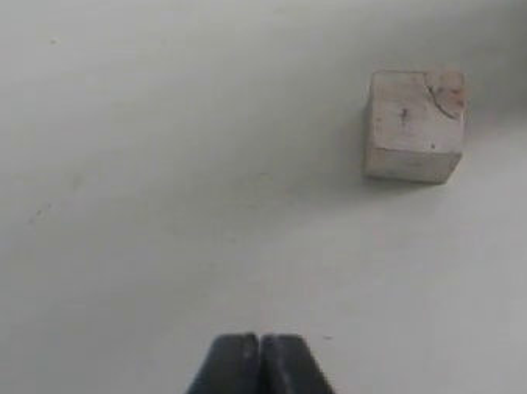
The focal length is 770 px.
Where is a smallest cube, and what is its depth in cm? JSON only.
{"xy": [413, 140], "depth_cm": 33.5}
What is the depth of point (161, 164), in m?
0.38
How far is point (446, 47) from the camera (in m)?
0.39
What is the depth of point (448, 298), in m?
0.35
